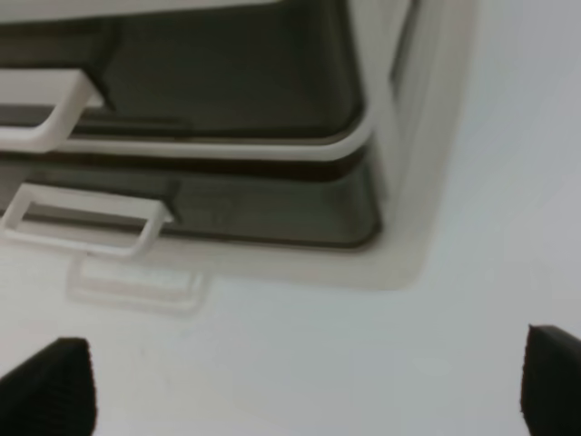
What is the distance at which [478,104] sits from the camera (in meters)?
0.382

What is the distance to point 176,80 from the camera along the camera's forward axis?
0.255m

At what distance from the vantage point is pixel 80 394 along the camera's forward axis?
109 mm

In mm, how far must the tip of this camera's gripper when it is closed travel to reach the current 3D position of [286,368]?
220

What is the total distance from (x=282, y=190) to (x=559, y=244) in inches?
6.48

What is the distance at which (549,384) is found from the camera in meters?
0.110

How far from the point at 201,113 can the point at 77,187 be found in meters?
0.141

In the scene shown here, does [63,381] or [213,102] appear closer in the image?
[63,381]

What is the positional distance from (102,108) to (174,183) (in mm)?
62

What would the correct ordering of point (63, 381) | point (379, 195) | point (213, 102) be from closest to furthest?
point (63, 381) → point (213, 102) → point (379, 195)

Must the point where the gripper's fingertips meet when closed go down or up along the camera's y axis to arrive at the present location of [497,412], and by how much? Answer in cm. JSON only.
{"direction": "down", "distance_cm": 6.9}

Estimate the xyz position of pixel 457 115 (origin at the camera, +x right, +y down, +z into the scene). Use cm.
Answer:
(11.7, -7.4, 38.3)

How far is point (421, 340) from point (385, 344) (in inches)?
0.83

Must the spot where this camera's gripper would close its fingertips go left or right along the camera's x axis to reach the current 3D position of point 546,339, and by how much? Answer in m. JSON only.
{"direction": "right", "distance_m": 0.047}

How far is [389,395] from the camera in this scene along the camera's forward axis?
30.9 centimetres

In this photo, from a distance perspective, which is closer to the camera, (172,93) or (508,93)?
(172,93)

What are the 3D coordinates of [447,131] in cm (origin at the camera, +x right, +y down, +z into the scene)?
(10.9, -6.3, 37.9)

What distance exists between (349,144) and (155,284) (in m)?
0.186

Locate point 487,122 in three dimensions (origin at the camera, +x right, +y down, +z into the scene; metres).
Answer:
(0.134, -0.068, 0.373)

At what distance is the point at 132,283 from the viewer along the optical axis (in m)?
0.392

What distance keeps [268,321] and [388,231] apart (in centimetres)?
9.7

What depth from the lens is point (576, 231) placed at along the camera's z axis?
0.322 m

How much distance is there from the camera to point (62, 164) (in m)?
0.349

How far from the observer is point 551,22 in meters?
0.397

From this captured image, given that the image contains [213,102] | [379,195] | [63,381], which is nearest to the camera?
[63,381]

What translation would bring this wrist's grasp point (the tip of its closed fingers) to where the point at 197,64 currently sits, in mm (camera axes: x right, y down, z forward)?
(-45, -100, 122)
